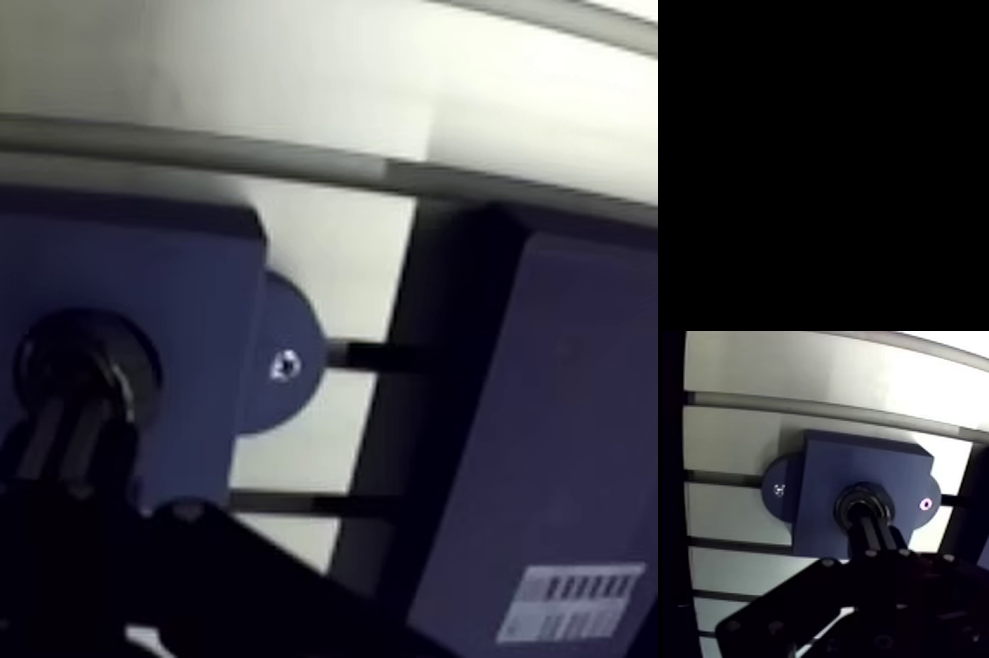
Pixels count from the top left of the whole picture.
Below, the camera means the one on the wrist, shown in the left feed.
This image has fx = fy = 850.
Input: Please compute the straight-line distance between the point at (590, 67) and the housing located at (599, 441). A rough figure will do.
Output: A straight line from the point at (590, 67) to the housing located at (599, 441) would be 0.11 metres long.
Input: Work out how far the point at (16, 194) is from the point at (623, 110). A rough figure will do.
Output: A straight line from the point at (16, 194) to the point at (623, 110) would be 0.16 metres long.
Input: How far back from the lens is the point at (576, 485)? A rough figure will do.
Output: The camera sees the point at (576, 485) at a depth of 0.26 metres.
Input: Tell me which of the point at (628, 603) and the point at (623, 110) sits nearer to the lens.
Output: Between the point at (623, 110) and the point at (628, 603), the nearer to the camera turns out to be the point at (623, 110).
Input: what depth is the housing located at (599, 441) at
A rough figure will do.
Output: Looking through the camera, the housing located at (599, 441) is about 0.25 metres away.
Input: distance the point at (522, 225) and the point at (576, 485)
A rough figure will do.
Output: Straight-line distance, the point at (522, 225) to the point at (576, 485): 0.10 metres.
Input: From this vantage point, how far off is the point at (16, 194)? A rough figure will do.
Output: The point at (16, 194) lies at roughly 0.18 metres from the camera.
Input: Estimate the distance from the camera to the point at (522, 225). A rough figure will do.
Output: The distance from the camera to the point at (522, 225) is 0.19 metres.
